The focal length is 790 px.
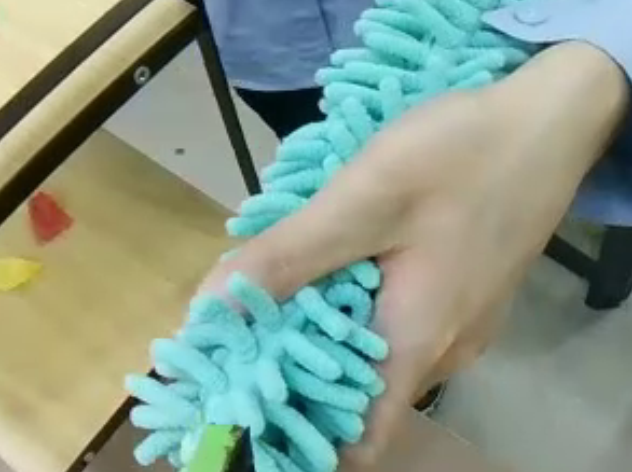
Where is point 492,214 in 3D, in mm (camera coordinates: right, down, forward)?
(51, -6, 225)

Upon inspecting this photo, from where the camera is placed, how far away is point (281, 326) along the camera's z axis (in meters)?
0.22

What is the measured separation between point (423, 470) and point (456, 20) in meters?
0.36

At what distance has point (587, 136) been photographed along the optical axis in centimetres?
23.5

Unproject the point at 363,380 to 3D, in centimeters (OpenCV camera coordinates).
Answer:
(1.3, 4.0, 21.8)

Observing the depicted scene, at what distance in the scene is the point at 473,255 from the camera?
225mm

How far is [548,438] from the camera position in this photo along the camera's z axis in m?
1.23

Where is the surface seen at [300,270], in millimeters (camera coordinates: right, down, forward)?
(-4, 10, 220)

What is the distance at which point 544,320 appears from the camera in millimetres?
1328

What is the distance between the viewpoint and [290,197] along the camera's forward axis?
239mm

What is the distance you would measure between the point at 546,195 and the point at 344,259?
0.217ft

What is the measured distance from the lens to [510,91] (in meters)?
0.23

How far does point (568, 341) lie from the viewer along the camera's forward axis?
1.30 meters

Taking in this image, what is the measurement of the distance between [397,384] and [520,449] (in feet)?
3.59

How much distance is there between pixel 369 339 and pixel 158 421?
0.221 ft

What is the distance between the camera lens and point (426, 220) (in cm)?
22.3
